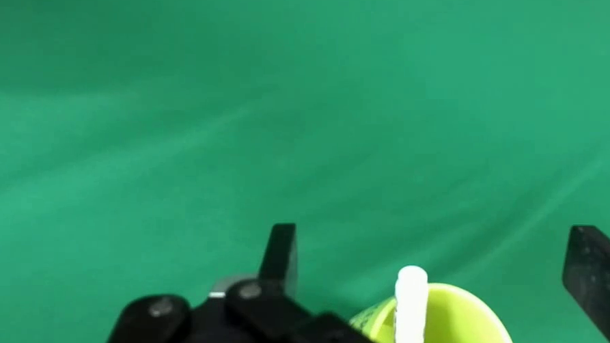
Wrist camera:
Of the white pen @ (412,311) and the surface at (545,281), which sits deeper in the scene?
It would be the surface at (545,281).
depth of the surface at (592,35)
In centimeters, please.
About 56 centimeters from the camera.
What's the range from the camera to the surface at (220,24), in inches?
16 inches.
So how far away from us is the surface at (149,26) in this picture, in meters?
Roughly 0.38 meters from the viewpoint.
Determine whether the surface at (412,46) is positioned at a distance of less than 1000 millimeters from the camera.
yes
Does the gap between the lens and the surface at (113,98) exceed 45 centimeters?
no
